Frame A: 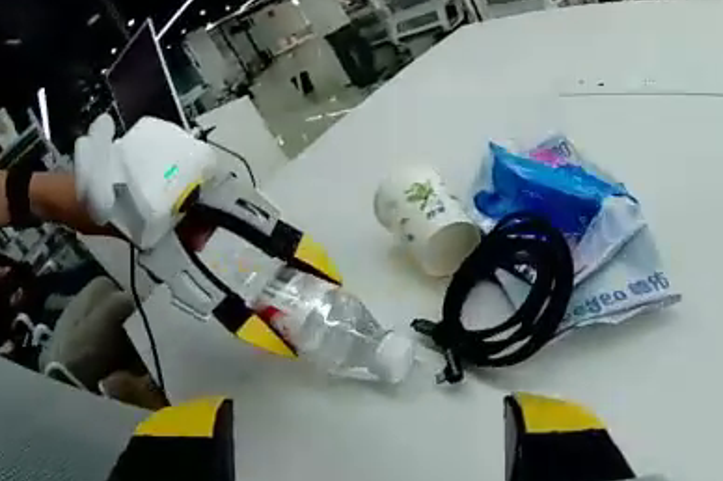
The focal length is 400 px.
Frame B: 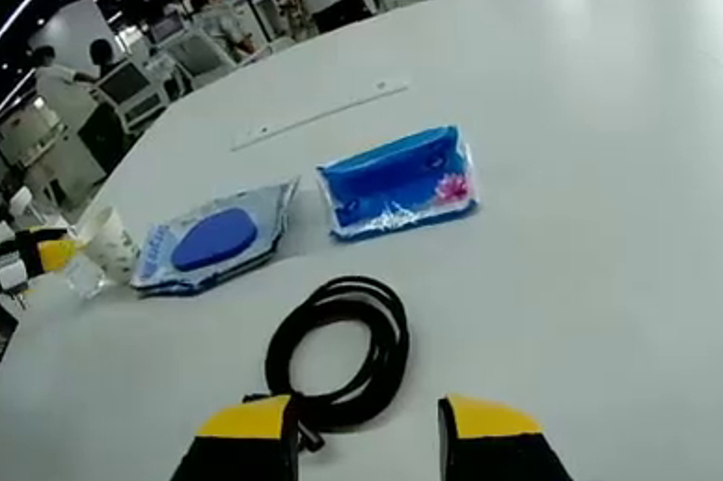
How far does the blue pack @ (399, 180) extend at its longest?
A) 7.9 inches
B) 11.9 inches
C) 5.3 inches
C

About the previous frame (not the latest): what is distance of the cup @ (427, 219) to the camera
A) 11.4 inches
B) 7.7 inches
A

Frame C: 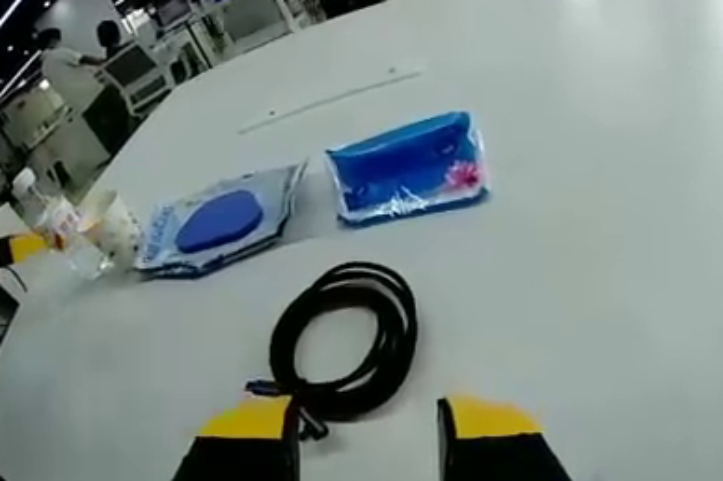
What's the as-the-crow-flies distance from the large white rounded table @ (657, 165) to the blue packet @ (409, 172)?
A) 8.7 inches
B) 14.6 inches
A

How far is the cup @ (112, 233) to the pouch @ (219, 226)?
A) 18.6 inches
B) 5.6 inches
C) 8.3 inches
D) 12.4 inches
B

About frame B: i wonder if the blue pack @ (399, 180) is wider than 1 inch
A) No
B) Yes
B

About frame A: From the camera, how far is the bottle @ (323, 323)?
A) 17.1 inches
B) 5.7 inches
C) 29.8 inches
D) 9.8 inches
D

